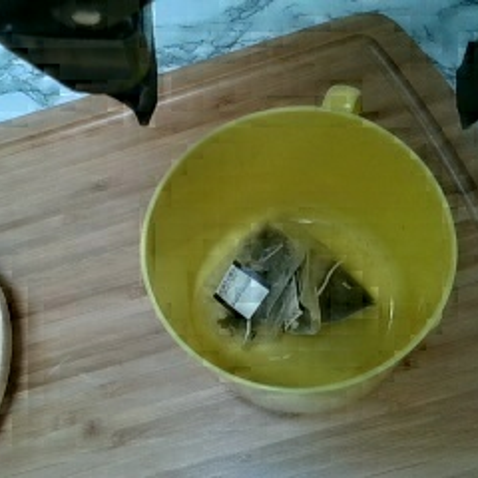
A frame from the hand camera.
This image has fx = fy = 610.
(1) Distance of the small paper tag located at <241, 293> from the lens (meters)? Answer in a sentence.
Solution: Relative to the camera, the small paper tag located at <241, 293> sits at a depth of 0.263 meters.
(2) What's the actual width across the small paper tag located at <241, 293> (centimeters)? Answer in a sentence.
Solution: For the small paper tag located at <241, 293>, the width is 2.0 centimeters.
